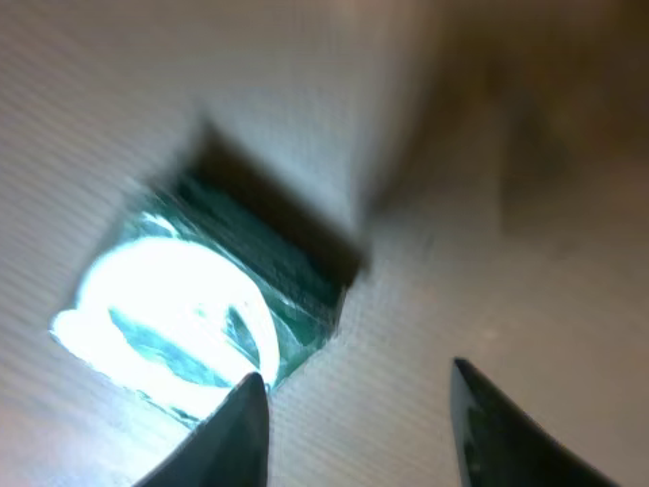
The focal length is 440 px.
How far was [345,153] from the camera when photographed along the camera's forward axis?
12.5 cm

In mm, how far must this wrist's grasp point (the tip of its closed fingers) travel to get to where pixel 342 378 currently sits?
62

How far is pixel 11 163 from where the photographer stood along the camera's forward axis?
0.141 metres

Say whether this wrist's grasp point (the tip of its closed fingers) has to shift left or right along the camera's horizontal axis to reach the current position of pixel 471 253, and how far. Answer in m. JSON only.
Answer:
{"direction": "right", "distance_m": 0.040}

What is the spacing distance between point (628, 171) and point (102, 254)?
16.3 cm

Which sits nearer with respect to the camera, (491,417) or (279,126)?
(491,417)

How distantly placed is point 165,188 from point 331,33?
0.068m

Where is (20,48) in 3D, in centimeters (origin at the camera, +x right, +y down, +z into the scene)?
(-8.5, -5.5, 12.7)

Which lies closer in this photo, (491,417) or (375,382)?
(491,417)

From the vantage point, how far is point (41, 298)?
16.1cm

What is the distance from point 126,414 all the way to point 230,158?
0.381 ft

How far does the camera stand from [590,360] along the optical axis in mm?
139

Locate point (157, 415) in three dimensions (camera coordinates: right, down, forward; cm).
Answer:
(-6.5, 6.8, 17.6)

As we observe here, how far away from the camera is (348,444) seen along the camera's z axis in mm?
168

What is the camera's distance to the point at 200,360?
14.5 centimetres

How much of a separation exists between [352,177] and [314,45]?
37mm

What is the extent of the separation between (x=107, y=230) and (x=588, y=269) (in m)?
0.152

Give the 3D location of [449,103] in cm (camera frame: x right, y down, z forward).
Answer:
(3.4, -3.8, 11.6)

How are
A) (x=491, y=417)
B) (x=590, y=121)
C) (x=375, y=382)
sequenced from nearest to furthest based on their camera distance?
1. (x=491, y=417)
2. (x=590, y=121)
3. (x=375, y=382)

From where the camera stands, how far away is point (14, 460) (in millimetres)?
198

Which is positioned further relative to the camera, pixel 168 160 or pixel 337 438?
pixel 337 438

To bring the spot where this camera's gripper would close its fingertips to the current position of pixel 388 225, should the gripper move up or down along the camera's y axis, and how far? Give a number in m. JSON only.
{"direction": "up", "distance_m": 0.040}

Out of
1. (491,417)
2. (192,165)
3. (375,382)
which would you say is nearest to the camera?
(491,417)

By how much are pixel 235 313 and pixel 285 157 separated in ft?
0.163

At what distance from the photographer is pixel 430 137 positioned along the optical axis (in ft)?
0.393

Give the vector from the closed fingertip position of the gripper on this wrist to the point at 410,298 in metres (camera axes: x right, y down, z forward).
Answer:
(0.023, -0.017, 0.045)

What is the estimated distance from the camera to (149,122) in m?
0.130
